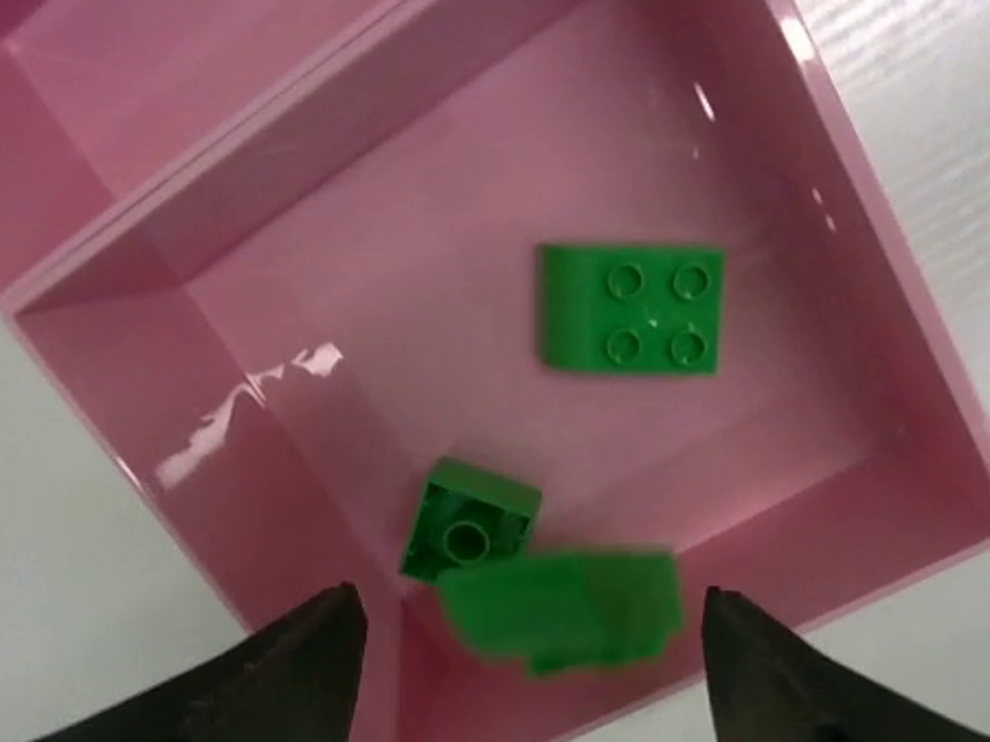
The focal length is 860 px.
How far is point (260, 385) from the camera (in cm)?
25.2
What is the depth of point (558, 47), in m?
0.213
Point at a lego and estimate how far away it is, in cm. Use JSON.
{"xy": [626, 310], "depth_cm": 21.6}
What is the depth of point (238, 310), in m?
0.245
